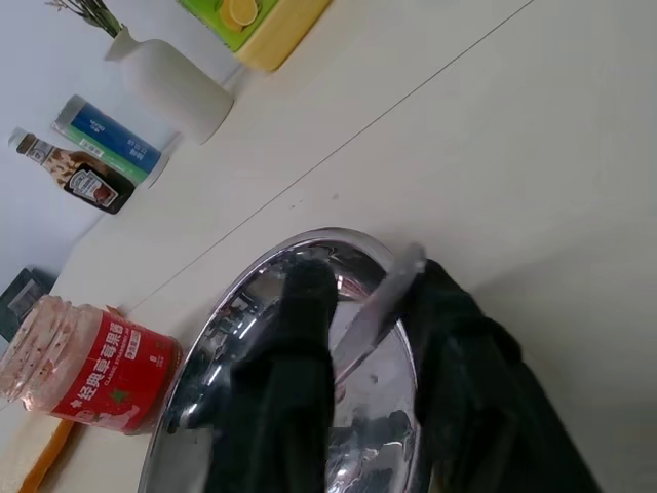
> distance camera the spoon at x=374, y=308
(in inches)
3 inches
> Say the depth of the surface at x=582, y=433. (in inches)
3 inches
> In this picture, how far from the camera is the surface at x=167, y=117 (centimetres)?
48 centimetres
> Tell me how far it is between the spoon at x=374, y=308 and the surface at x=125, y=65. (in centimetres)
48 centimetres
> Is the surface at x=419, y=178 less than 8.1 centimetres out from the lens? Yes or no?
No
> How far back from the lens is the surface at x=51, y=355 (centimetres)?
20 centimetres
